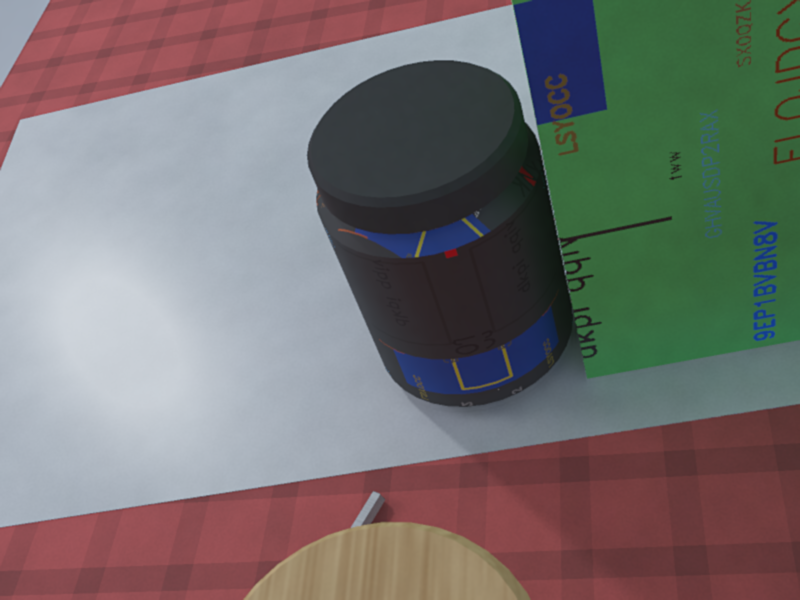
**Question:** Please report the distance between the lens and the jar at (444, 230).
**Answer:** 29.2 cm.

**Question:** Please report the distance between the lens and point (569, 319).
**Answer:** 35.5 cm.

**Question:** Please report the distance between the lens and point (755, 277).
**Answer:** 31.5 cm.

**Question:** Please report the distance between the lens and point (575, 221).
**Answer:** 29.5 cm.

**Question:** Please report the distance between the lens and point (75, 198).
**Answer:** 50.3 cm.

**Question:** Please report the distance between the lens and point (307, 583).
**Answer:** 17.0 cm.

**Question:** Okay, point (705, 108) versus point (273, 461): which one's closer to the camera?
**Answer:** Point (705, 108).

